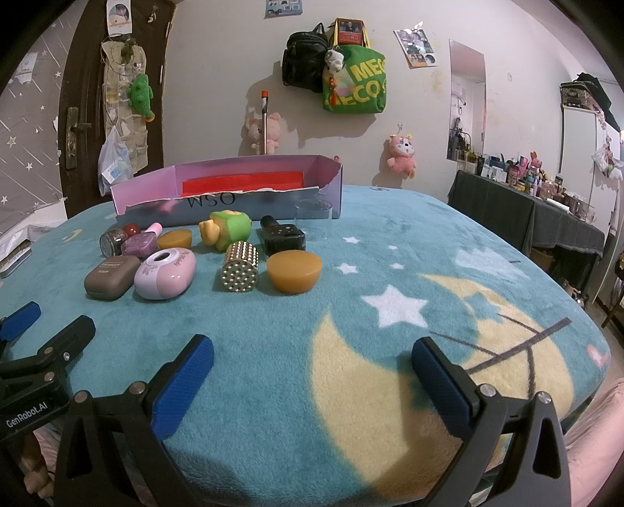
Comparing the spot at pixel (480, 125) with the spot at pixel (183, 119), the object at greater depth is the spot at pixel (480, 125).
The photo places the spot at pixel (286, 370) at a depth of 10.3 cm.
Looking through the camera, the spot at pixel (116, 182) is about 70.7 cm away.
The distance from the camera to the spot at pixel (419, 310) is 14.0 cm.
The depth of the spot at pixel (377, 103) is 94.7 cm.
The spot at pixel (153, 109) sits 91.3 cm from the camera.
